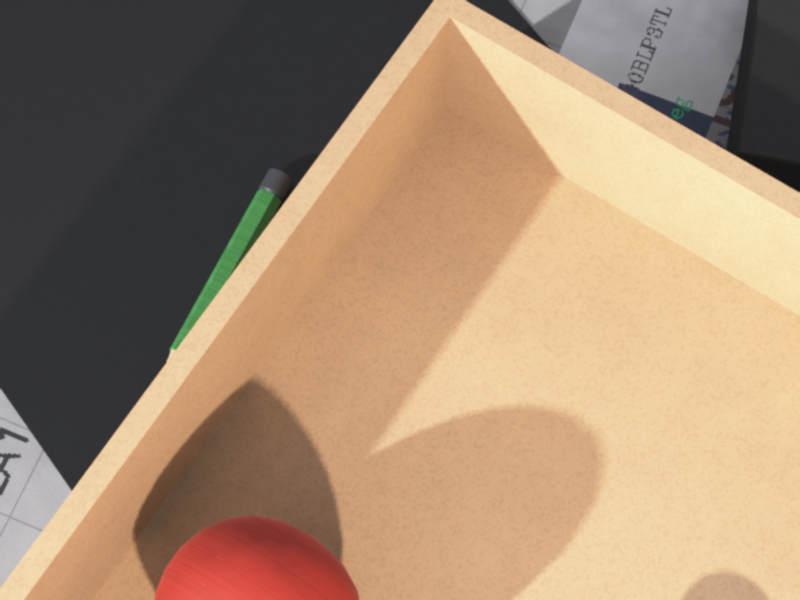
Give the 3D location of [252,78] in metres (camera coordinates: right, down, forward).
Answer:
(-0.058, -0.088, 0.669)

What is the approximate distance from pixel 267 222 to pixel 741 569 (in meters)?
0.216

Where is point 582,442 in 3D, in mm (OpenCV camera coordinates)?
(66, 52, 615)

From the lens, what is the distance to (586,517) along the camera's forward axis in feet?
1.988

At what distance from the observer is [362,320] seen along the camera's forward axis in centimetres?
63.1

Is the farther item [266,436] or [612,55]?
[612,55]

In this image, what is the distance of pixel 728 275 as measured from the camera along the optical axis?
0.636 m

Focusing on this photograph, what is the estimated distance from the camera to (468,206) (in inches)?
25.44

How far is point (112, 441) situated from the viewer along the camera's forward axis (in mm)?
543

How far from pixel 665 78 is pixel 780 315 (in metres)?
0.107

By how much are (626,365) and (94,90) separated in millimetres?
234

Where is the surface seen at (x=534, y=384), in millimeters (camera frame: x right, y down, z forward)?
(50, 31, 622)

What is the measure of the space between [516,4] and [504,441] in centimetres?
18.2

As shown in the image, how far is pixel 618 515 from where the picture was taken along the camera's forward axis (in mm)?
606

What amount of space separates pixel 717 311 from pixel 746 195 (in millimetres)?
70

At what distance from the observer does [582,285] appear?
2.084 feet

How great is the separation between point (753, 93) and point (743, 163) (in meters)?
0.061

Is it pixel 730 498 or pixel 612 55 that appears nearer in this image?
pixel 730 498

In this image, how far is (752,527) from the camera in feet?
1.982

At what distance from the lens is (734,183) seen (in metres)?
0.572
